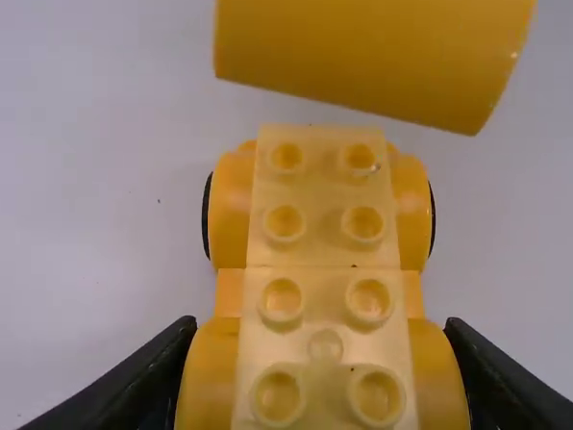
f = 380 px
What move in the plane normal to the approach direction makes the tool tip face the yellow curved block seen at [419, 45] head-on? right 1.4 centimeters and up 6.9 centimeters
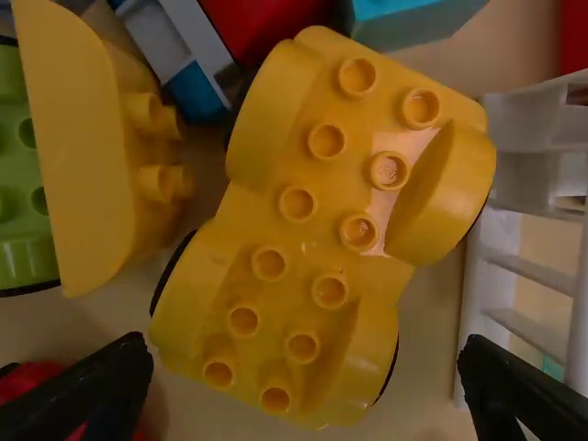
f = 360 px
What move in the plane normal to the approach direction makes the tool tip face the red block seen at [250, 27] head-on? left 1.2 centimeters and up 7.7 centimeters
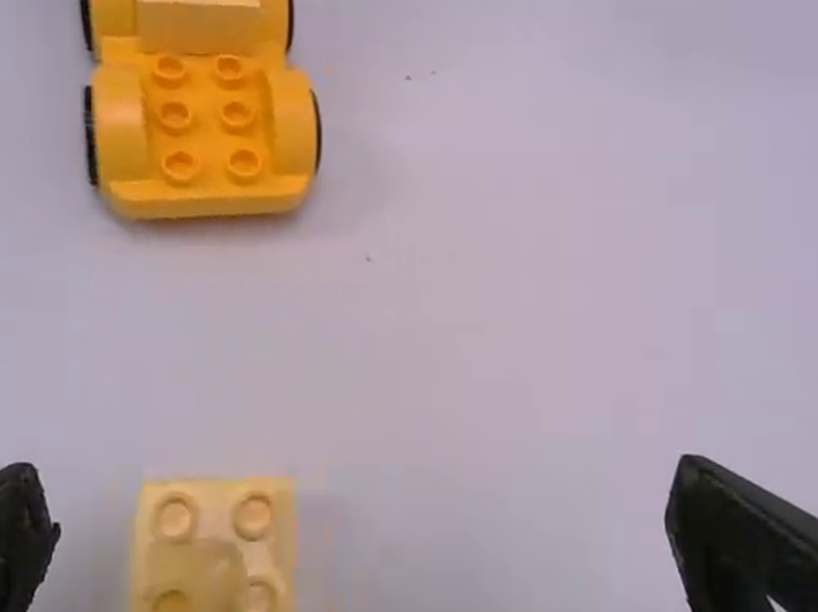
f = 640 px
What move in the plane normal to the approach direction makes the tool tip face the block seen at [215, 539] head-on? left 2.8 centimeters and down 3.2 centimeters
